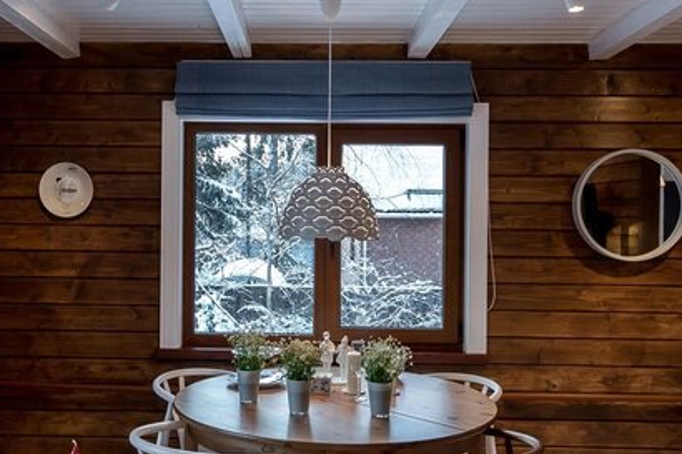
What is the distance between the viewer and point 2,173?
380cm

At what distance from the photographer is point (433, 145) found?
407 cm

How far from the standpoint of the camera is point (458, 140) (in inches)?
160

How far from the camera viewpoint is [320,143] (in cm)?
401

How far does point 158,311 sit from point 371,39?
1804mm

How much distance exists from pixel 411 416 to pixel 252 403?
2.06 feet

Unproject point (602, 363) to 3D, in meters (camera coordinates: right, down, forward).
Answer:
(1.33, 0.71, 3.97)

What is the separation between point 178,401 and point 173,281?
1.00m

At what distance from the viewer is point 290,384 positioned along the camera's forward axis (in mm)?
2750

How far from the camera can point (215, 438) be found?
2.66m

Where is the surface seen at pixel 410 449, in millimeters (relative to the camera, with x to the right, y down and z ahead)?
(221, 757, 2551)

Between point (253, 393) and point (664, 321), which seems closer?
point (253, 393)

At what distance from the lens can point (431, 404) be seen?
304 cm

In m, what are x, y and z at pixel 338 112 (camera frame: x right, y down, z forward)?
(-0.03, -0.59, 3.84)

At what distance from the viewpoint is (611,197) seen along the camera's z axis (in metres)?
3.98

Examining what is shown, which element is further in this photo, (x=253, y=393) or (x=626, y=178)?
(x=626, y=178)

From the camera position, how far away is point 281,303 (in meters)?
4.01

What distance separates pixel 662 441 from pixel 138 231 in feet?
9.56

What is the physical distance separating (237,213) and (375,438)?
1776 mm

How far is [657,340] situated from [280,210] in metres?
2.07
